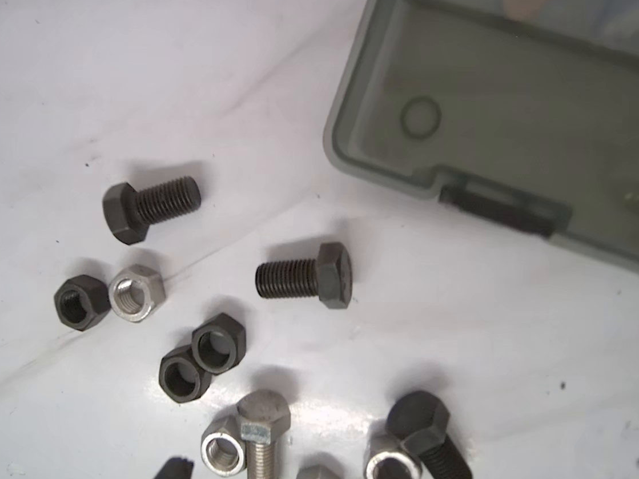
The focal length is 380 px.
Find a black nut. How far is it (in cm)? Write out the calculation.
Location: (81, 299)
Edges: (56, 309), (108, 296)
Apparent span = √((108 − 56)² + (309 − 296)²) = 54 px
True span ≈ 2.7 cm
Depth = focal length × true span / apparent span = 380 × 2.7 / 54 = 19.0 cm
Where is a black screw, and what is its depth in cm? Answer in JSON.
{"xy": [416, 423], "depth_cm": 15.6}
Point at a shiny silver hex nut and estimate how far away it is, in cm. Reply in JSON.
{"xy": [222, 444], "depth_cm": 19.8}
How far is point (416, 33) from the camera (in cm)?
15.0
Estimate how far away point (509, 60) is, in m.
0.145
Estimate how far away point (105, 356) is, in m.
0.211
